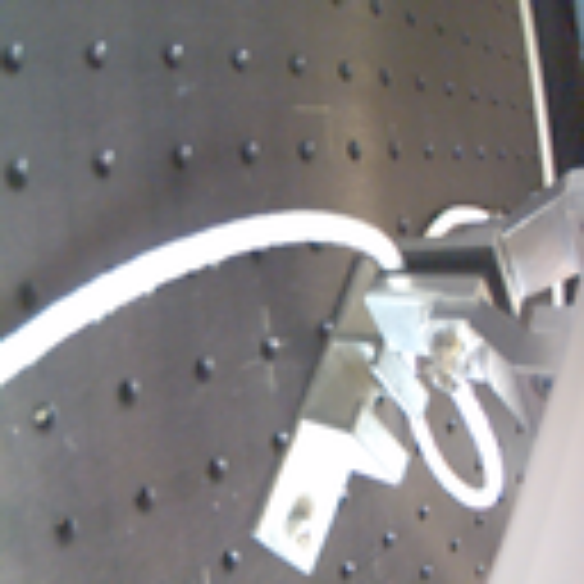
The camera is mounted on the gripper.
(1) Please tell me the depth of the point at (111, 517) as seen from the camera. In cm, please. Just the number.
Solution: 12.5
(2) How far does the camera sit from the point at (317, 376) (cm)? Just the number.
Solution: 16.9
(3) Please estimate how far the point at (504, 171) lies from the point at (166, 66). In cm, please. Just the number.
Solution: 20.3
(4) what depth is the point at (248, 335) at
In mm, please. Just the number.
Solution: 154
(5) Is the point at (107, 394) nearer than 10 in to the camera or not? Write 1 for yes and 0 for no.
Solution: 1
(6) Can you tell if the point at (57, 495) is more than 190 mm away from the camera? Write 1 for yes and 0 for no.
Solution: 0
